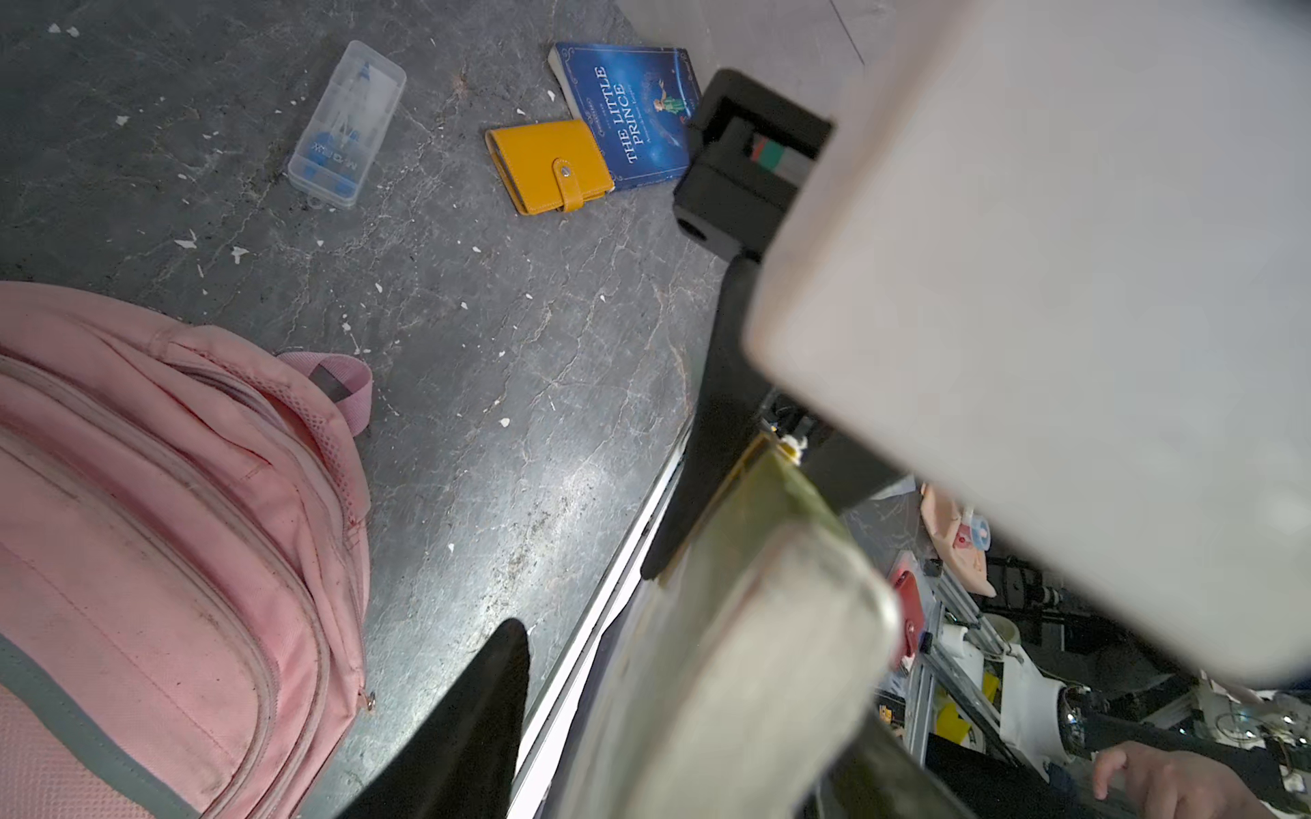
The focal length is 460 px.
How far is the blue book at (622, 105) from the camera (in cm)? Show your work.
True span ≈ 17.0 cm
Endpoints: (618, 190), (625, 47)
Apparent span = √((625 − 618)² + (190 − 47)²) = 143 px
Depth = focal length × true span ÷ apparent span = 460 × 17.0 ÷ 143 = 54.7 cm
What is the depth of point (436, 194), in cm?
38.8
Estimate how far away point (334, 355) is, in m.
0.32
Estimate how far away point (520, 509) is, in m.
0.38
